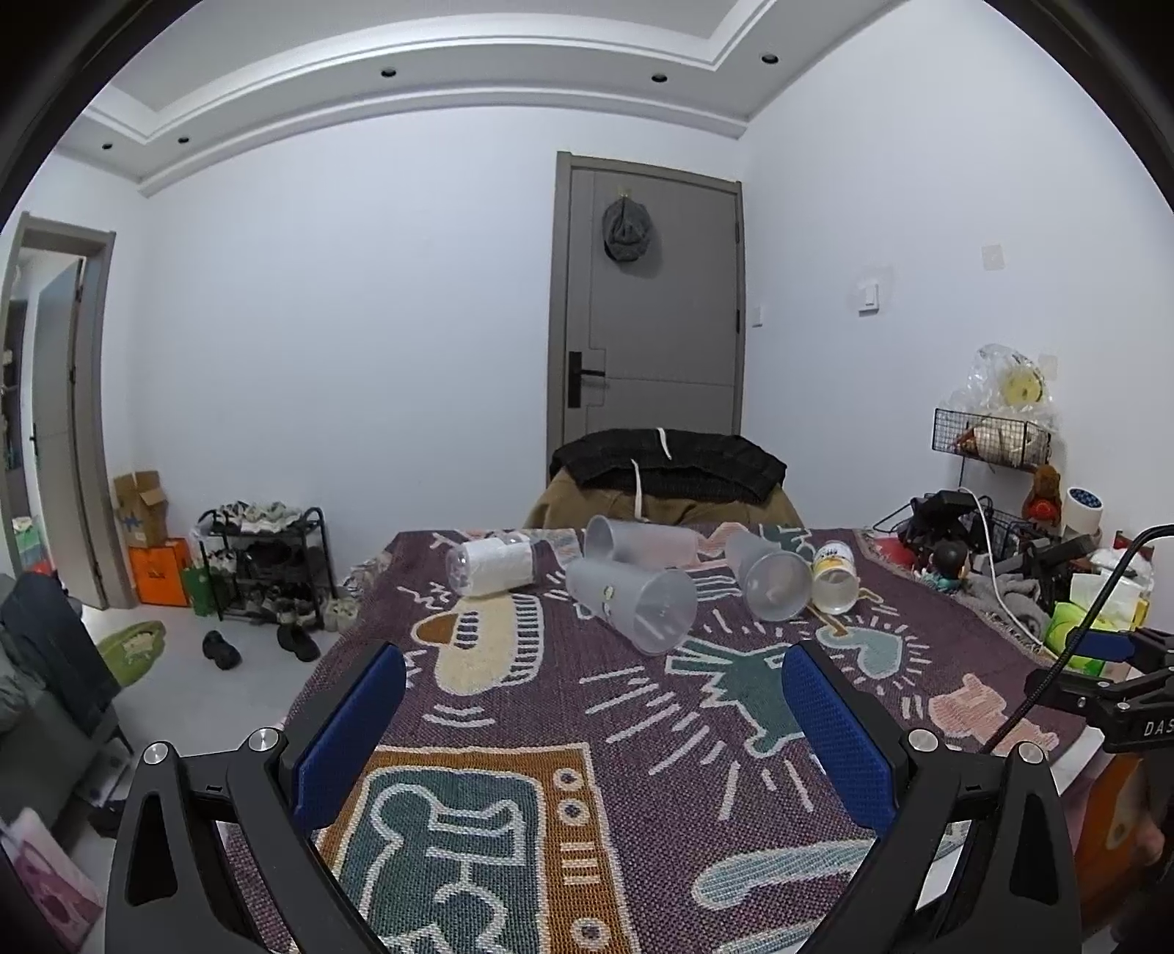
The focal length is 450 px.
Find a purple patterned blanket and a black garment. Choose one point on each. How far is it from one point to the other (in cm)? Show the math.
Purple patterned blanket: pixel (556, 789), depth ~ 26.2 cm
Black garment: pixel (711, 468), depth ~ 91.9 cm
Difference in the image plane ~ 38.8 cm
Depth difference = 91.9 - 26.2 = 65.7 cm
Straight-line distance = sqrt(difference in the image plane**2 + depth difference**2) = sqrt(38.8**2 + 65.7**2) = 76.3 cm
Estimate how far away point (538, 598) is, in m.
0.548
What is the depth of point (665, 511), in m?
0.939
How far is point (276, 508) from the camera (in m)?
1.586
